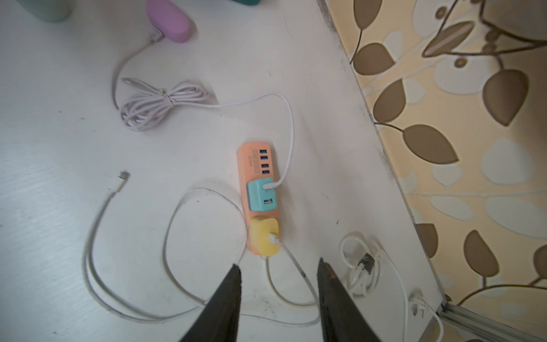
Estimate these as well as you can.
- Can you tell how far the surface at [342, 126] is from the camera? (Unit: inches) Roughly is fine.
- 17 in
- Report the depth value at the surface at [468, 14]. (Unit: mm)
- 307 mm
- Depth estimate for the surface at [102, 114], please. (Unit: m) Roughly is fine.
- 0.25 m
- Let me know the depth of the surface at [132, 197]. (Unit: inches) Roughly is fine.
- 10 in
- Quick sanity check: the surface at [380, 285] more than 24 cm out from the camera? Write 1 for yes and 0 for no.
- 1
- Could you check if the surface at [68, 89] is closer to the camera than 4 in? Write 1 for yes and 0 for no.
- 0
